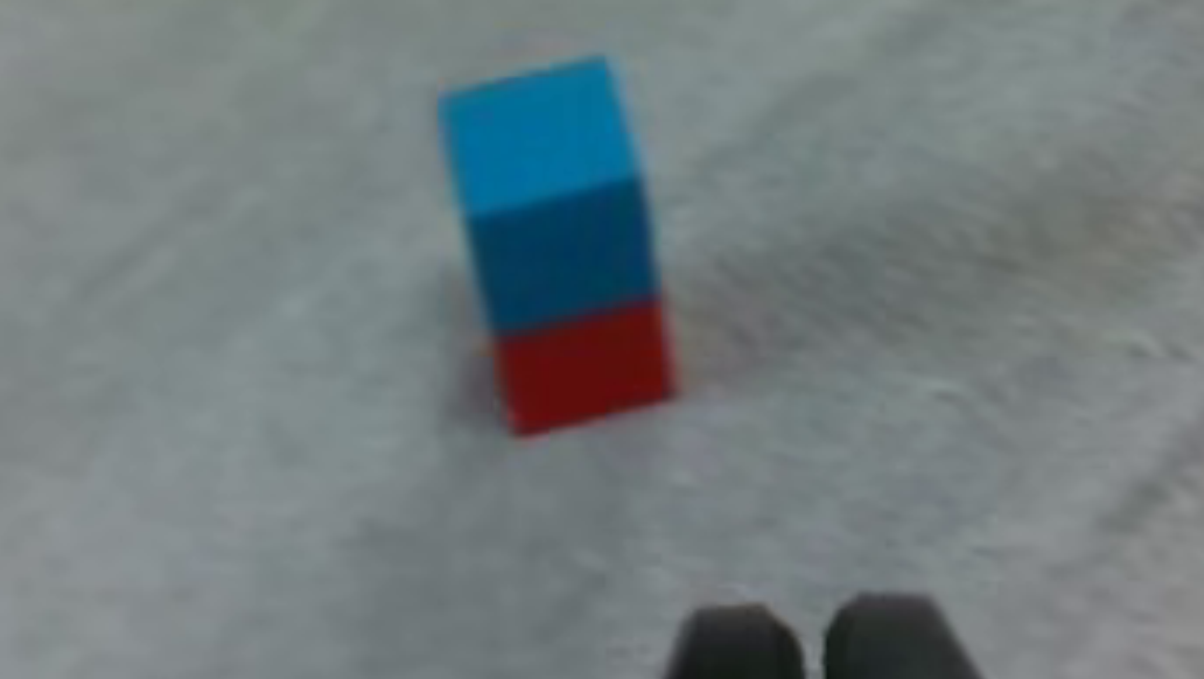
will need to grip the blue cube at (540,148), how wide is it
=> About 3.7 centimetres.
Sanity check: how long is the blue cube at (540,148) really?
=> Best guess, 5.5 centimetres.
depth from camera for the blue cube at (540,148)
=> I'd estimate 45.4 centimetres.
